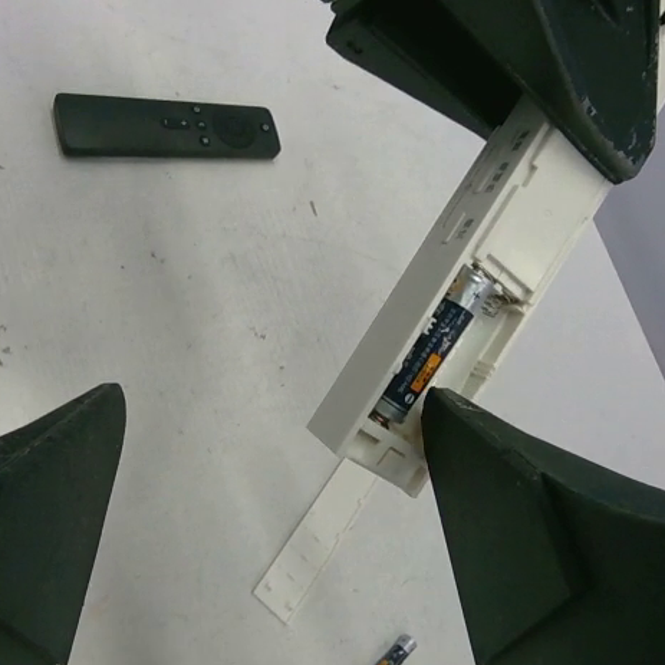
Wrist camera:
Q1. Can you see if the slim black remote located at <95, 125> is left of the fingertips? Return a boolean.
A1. true

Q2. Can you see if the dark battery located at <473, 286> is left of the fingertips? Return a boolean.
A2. false

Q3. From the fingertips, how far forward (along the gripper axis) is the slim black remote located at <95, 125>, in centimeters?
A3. I'd say 23.2 cm.

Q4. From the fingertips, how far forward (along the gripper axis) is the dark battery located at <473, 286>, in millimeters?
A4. It's 17 mm.

